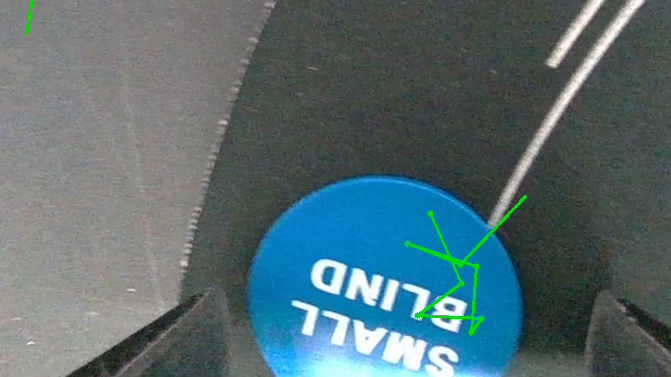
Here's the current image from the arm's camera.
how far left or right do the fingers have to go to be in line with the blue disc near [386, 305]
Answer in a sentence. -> The left/right displacement of the blue disc near [386, 305] relative to the tool tip is 0.5 cm to the left.
